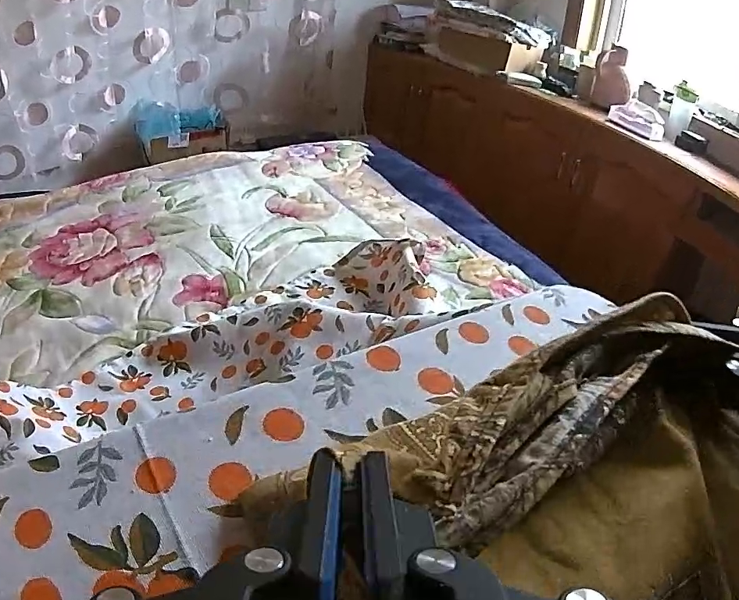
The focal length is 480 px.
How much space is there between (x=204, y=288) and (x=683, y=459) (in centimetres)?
69.5

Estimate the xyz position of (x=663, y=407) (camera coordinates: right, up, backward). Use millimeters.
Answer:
(126, -42, -175)

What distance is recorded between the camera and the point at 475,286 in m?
0.81

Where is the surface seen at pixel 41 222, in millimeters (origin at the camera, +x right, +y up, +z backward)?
(-700, 186, -861)

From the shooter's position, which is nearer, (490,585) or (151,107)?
(490,585)

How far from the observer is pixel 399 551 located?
78mm

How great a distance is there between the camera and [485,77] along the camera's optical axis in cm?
146.1

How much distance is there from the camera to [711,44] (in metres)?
1.18

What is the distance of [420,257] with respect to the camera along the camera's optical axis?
30.58 inches

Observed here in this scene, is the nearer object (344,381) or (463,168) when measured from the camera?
(344,381)

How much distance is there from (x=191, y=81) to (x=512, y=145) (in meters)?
1.15

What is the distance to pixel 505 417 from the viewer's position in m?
0.16

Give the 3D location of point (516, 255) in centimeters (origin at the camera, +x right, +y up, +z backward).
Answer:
(29.0, 9.1, -92.5)

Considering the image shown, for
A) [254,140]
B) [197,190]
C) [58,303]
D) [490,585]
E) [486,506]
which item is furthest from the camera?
[254,140]

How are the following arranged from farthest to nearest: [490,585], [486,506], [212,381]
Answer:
[212,381], [486,506], [490,585]

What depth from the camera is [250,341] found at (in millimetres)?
589

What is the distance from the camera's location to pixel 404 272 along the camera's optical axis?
703mm

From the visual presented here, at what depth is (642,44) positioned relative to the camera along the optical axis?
55.29 inches

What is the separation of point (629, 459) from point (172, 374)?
53.7 cm

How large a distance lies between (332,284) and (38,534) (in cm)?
62.1

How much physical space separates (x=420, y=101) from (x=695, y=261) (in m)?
1.14

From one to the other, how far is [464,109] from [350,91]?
1.960ft

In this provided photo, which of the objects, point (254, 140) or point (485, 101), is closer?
point (485, 101)
